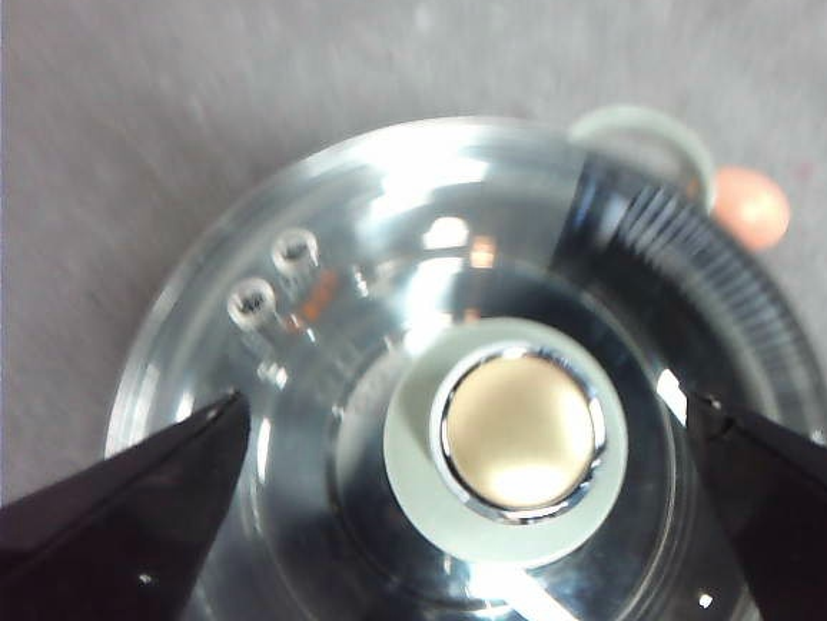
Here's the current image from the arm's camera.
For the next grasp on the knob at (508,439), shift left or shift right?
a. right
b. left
a.
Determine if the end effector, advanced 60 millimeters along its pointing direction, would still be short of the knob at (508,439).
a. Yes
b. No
b.
